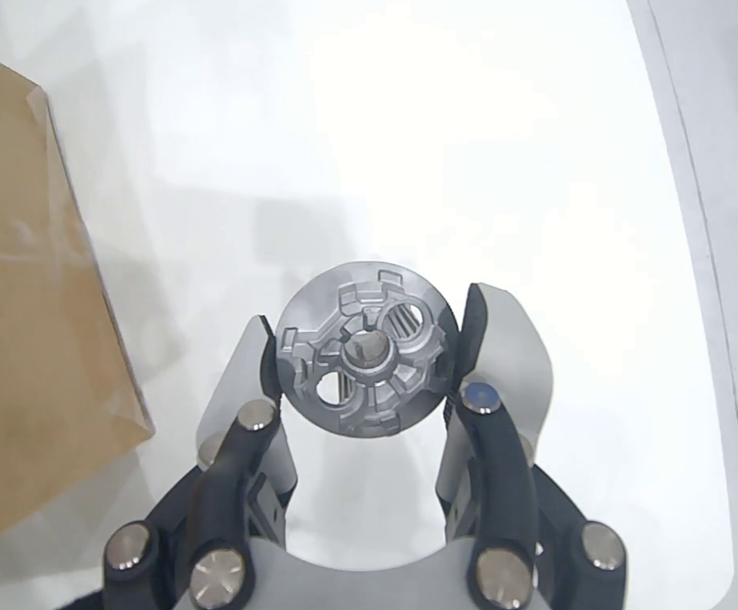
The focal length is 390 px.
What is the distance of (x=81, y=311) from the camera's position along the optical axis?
0.722 ft

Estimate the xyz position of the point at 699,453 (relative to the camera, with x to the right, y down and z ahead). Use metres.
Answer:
(0.205, 0.094, 0.226)

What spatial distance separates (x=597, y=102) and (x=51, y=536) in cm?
44.6

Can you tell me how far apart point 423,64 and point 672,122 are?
0.876 metres

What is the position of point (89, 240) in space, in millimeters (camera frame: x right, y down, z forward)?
(-176, -38, 241)

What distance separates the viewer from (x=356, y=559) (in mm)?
244

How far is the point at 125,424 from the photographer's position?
22.9 centimetres

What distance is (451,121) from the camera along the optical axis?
0.719 ft

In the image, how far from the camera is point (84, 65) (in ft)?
0.750

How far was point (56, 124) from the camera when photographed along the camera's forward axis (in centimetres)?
23.3

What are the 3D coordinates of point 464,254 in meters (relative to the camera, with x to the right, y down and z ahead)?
(0.056, -0.026, 0.226)

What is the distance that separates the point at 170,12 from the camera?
22.2 cm

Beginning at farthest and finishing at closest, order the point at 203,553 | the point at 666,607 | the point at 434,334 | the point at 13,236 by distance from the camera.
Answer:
the point at 666,607
the point at 13,236
the point at 434,334
the point at 203,553

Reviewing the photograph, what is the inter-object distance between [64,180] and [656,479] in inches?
16.08

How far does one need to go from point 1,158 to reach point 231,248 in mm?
121

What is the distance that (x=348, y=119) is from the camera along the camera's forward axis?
0.732ft

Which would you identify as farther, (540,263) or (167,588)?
(540,263)

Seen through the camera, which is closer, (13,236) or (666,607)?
(13,236)

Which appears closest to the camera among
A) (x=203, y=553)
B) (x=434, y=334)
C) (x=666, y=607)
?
(x=203, y=553)

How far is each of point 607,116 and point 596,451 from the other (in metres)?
0.201

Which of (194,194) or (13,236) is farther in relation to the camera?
(194,194)

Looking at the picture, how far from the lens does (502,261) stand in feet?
0.739

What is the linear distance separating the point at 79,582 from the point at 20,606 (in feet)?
0.191
